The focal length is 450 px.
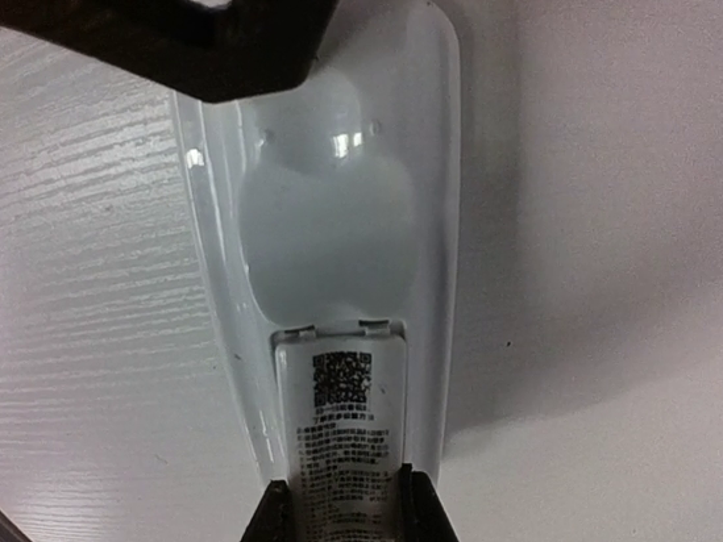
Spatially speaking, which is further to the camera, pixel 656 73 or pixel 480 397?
pixel 480 397

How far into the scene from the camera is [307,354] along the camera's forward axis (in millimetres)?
79

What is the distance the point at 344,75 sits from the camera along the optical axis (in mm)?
72

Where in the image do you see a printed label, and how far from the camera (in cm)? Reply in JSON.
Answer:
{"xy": [344, 442], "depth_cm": 8.3}

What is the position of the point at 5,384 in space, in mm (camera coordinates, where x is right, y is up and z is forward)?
(-110, -35, 107)

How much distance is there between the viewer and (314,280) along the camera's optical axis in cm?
7.7

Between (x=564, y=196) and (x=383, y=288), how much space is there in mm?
50

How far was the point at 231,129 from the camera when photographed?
7.7cm

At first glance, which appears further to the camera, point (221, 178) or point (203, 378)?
point (203, 378)

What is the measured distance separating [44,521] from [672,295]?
0.257 m

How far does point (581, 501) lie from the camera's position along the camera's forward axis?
162 mm

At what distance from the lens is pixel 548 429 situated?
133 mm

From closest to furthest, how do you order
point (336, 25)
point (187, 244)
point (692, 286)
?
point (336, 25) → point (187, 244) → point (692, 286)

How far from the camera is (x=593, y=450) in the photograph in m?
0.144

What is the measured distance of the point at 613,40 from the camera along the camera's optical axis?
0.259 feet

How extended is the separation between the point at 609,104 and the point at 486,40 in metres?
0.032

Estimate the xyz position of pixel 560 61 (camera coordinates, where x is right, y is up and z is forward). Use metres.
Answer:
(0.041, 0.043, 0.081)

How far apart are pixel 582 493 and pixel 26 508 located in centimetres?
23.9
